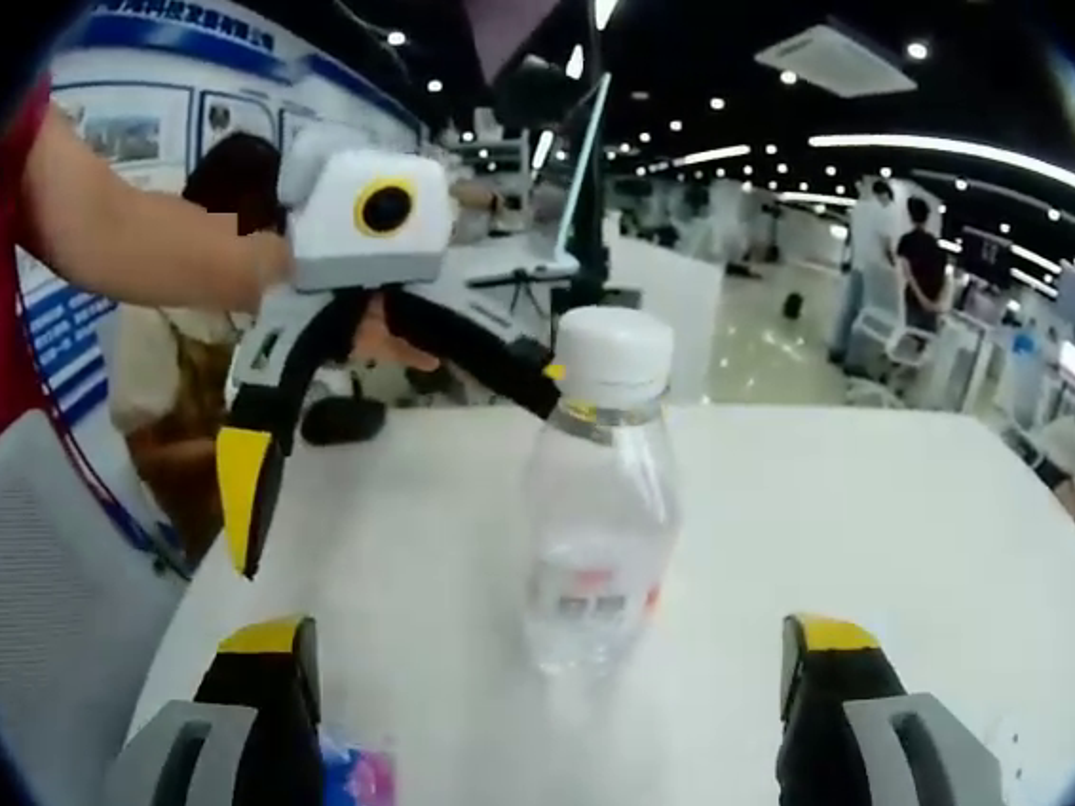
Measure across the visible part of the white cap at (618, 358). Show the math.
True size ~ 3.3 cm
Endpoints: (556, 345), (670, 369)
Size in the image = sqrt((670 - 556)**2 + (369 - 345)**2) = 116 px
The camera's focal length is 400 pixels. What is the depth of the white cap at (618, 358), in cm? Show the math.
Depth = focal length * true size / size in the image = 400 * 3.3 / 116 = 11.4 cm
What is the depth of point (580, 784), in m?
0.14
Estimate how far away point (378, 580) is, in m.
0.24
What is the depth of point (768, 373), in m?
2.71
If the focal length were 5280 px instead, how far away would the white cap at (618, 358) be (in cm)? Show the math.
Depth = focal length * true size / size in the image = 5280 * 3.3 / 116 = 150.2 cm
